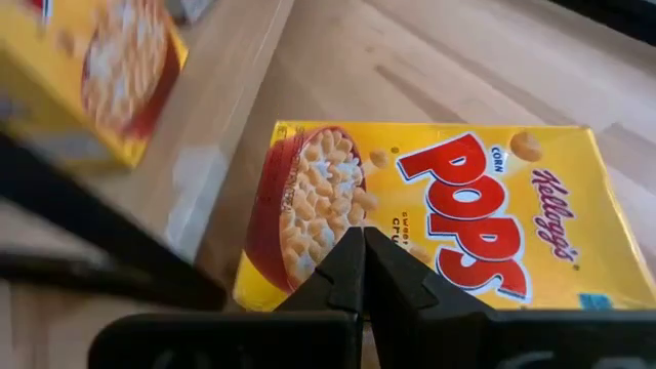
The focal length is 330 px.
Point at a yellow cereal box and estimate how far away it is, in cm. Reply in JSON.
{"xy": [488, 198], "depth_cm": 11.3}
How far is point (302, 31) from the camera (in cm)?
21.7
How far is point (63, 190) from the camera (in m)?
0.066
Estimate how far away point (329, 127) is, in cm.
13.3
